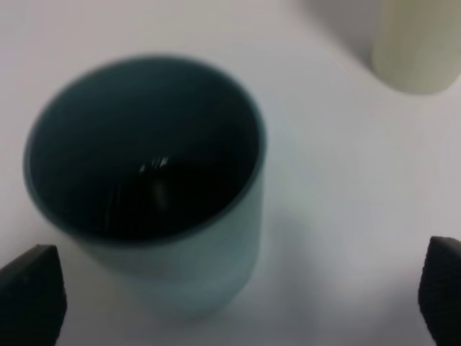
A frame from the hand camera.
the cup at [145, 155] L-R distance from jaws (m):
left: 0.04
end effector approach offset of the cup at [145, 155] (m):
0.09
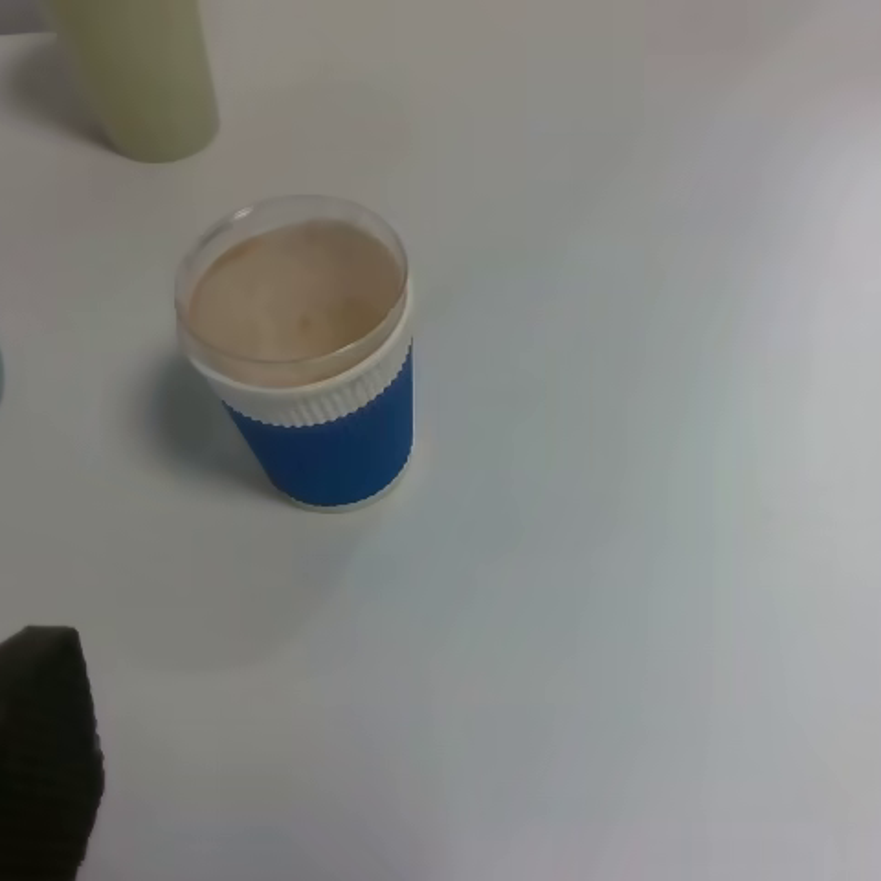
the bottle at [136, 50] L-R distance from jaws (m):
left: 0.16
end effector approach offset of the cup at [325, 421] (m):
0.22
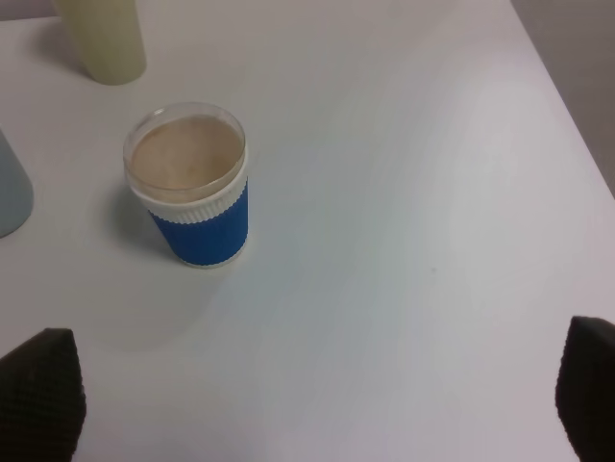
the cup at [202, 220] L-R distance from jaws (m):
left: 0.07
end effector approach offset of the cup at [202, 220] (m):
0.22
